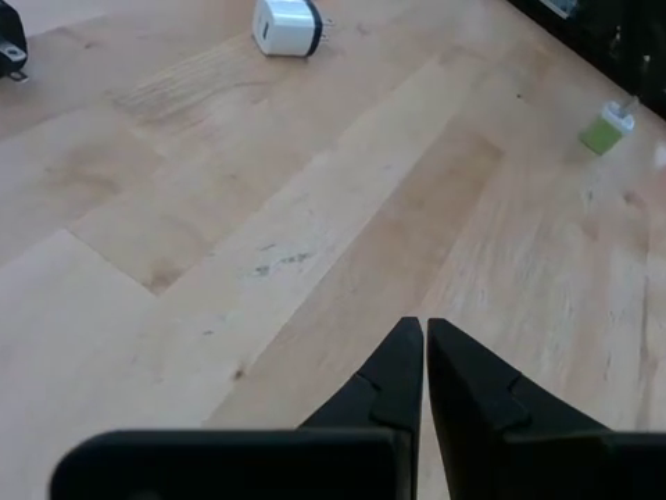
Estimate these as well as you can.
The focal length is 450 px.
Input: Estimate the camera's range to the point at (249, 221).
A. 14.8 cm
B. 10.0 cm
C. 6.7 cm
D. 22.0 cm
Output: D
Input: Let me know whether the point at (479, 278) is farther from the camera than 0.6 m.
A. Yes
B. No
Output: B
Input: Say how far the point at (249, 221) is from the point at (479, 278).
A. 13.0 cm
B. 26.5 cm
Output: A
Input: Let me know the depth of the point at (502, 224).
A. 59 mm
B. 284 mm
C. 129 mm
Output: B
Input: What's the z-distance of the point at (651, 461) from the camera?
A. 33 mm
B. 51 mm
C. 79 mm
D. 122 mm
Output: A
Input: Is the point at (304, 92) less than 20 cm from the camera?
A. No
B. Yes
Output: A
